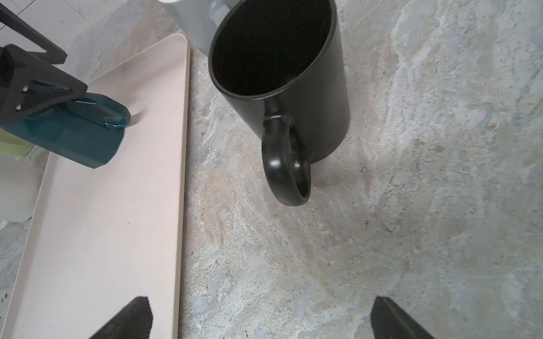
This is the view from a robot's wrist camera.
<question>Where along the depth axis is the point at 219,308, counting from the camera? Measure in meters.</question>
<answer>0.200 meters</answer>
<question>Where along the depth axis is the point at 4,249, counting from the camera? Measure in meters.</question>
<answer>0.360 meters</answer>
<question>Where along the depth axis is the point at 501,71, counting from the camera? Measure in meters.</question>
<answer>0.180 meters</answer>
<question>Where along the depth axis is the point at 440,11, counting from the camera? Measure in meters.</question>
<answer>0.212 meters</answer>
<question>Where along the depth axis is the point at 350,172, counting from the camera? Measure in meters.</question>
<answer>0.197 meters</answer>
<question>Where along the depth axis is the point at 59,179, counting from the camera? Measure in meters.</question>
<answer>0.356 meters</answer>
